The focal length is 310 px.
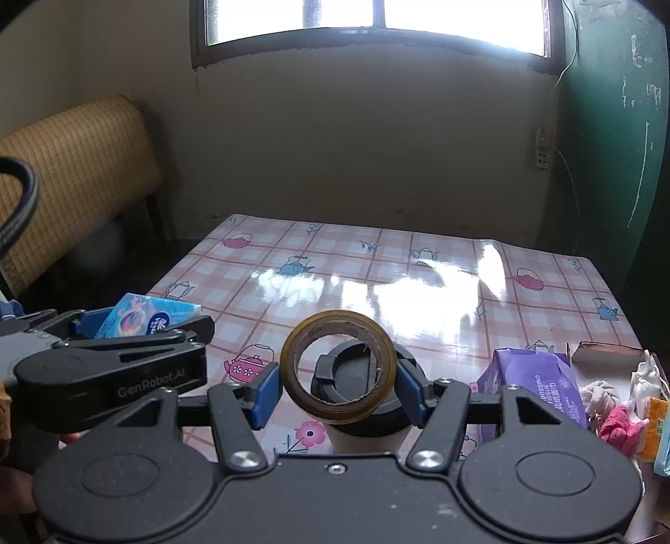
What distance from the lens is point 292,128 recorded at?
102.4cm

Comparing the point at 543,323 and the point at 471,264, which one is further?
the point at 471,264

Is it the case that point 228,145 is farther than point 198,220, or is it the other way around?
point 198,220

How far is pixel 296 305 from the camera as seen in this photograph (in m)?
0.463

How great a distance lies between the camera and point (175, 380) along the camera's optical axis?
12.5 centimetres

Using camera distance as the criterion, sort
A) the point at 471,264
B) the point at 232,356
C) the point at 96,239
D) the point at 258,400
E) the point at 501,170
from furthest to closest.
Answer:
the point at 96,239 → the point at 501,170 → the point at 471,264 → the point at 232,356 → the point at 258,400

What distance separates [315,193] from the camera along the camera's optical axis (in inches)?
46.19

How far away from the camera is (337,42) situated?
81.5cm

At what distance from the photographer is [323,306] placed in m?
0.458

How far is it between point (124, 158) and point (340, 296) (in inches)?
38.05

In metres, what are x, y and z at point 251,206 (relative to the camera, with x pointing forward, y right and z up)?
(1.241, -0.361, 0.364)

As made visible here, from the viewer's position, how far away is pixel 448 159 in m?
1.017

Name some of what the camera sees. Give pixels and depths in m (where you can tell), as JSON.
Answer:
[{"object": "yellow-brown tape roll", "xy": [338, 370], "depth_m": 0.221}, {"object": "purple wipes pack", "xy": [532, 384]}, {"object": "table", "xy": [377, 285], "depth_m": 0.494}, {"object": "pink soft toy", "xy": [619, 426]}, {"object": "orange packet", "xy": [658, 423]}, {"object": "brown box", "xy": [606, 354]}]

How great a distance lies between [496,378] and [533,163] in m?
1.073

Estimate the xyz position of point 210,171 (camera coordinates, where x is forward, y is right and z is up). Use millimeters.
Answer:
(1157, -535, 512)

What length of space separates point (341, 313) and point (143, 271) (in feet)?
4.798

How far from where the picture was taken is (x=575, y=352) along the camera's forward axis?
0.327 meters

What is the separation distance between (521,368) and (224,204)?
1276mm
